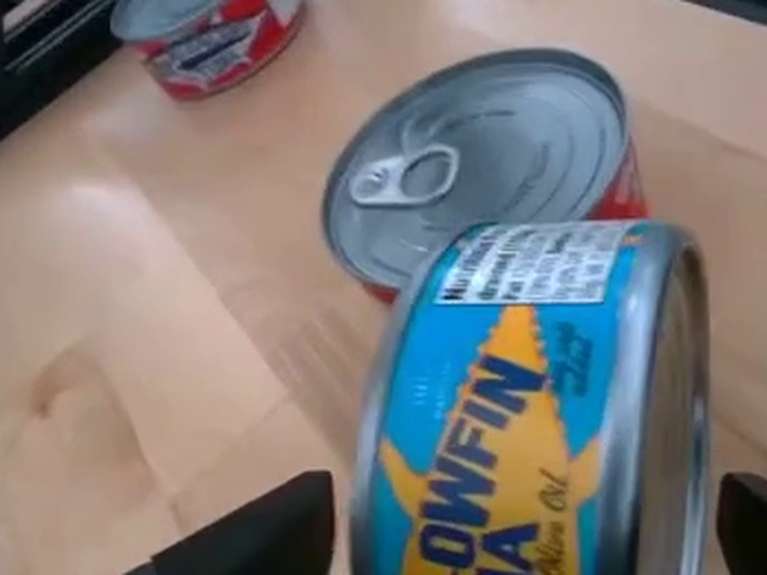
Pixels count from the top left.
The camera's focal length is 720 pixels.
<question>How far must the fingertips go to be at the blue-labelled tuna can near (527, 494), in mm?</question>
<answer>About 31mm.</answer>
